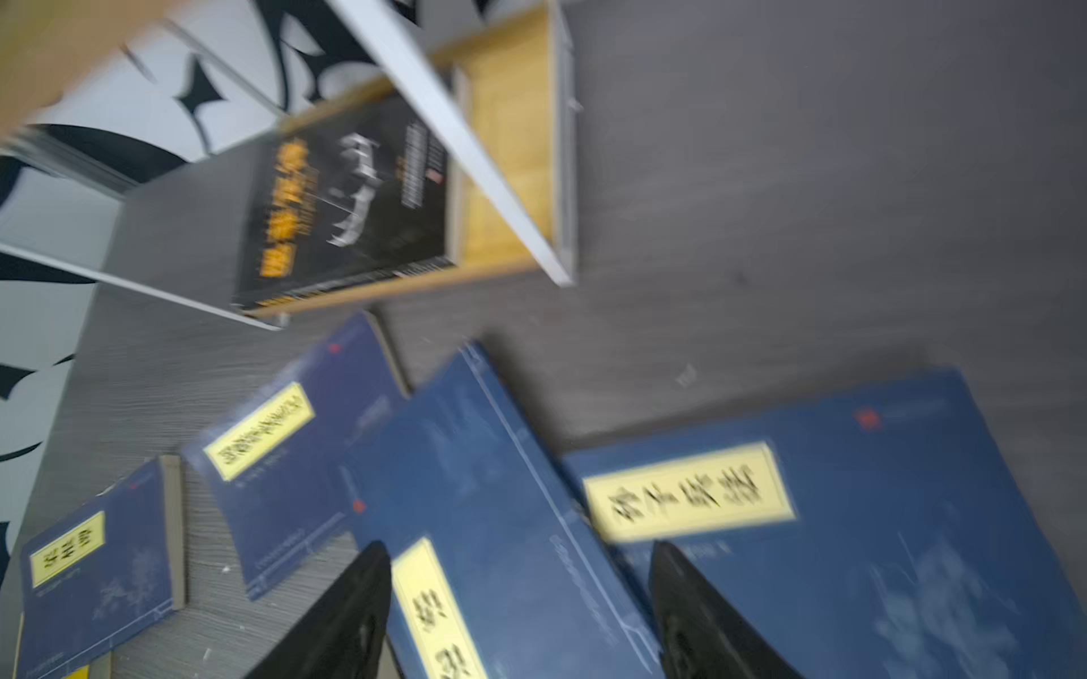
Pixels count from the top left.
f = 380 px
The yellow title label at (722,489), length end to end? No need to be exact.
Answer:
9 centimetres
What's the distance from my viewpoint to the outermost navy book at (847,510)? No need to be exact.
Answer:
16 centimetres
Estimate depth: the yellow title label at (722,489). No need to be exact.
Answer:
18 centimetres
